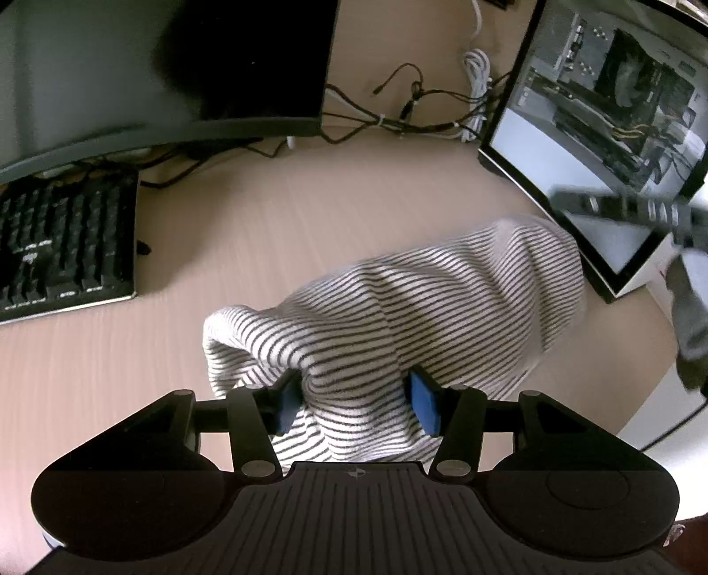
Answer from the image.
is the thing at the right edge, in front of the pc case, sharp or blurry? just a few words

it's blurry

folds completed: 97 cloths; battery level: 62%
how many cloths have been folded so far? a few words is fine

97 cloths

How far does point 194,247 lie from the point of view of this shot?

271 mm.

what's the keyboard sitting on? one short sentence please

the keyboard is sitting on the wooden desk.

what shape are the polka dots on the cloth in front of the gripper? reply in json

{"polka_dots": false, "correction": "the cloth has stripes, not polka dots"}

